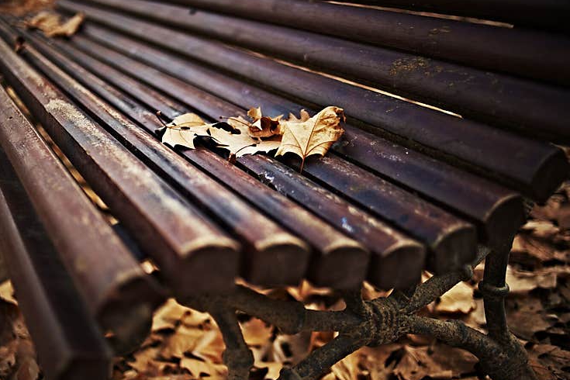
Distance, the dry leaf on bench near (312, 133) to the yellow maple leaf near (240, 139)?
Roughly 9.4 cm.
Which is nearer in depth, the spot at pixel (567, 317) or the yellow maple leaf near (240, 139)?
The yellow maple leaf near (240, 139) sits closer.
How far away does the dry leaf on bench near (312, 133) sit from the point where this was shot?
I'd say 84.9 cm.
How far into the scene is the spot at pixel (353, 191), counting from the camera?
Depth: 75.3 cm.
How far off is the spot at pixel (84, 249) from whoever took this picture?
Somewhere near 62.3 cm.
How long would a straight line from the spot at pixel (84, 249) to the spot at pixel (457, 357) be?
75.7 cm or so.
For this image, determine the depth of the spot at pixel (457, 357).
Roughly 114.3 cm.
How far are the spot at pixel (567, 317) and the spot at pixel (353, 191) from each other?
It's about 65.4 cm.
